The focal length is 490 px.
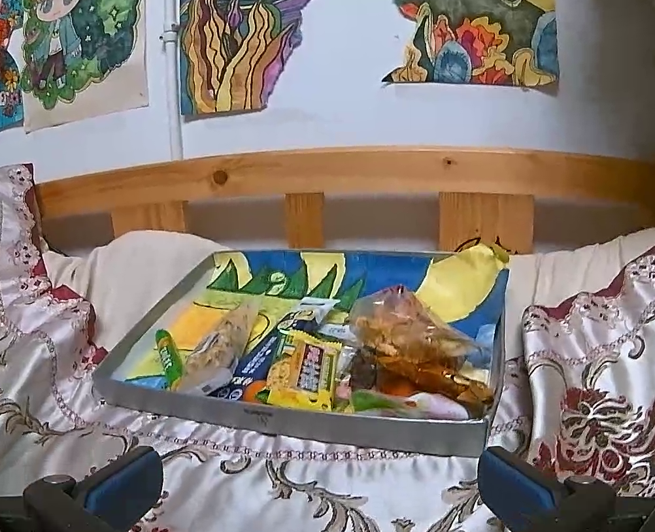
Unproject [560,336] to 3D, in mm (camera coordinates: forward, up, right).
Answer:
(373, -54, 195)

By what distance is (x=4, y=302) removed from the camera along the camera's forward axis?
49.4 centimetres

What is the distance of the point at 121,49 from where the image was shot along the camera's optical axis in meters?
0.651

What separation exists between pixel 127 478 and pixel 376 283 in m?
0.441

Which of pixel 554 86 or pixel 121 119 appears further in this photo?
pixel 121 119

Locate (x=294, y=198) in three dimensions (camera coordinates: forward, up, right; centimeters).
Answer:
(60.4, 8.4, -4.1)

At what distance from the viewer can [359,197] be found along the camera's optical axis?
60.5 cm

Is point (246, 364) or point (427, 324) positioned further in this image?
point (246, 364)

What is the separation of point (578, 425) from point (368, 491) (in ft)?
0.480

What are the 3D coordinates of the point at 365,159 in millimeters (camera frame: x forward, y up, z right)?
(574, 128, 45)

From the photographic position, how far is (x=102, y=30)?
0.646m

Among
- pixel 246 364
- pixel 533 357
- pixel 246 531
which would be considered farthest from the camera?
pixel 246 364

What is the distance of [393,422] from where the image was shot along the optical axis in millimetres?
309

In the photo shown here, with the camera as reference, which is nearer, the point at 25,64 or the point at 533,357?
the point at 533,357

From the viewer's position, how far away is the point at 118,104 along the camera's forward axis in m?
0.675

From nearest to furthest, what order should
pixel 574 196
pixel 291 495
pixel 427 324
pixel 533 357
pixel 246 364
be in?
1. pixel 291 495
2. pixel 533 357
3. pixel 427 324
4. pixel 246 364
5. pixel 574 196

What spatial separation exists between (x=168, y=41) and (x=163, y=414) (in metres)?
0.531

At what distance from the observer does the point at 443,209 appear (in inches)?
22.64

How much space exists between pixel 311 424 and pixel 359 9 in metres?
0.531

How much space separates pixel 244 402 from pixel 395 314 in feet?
0.439

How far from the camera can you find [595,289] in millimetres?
420

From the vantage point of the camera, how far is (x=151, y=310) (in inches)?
19.68

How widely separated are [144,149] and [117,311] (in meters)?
0.289
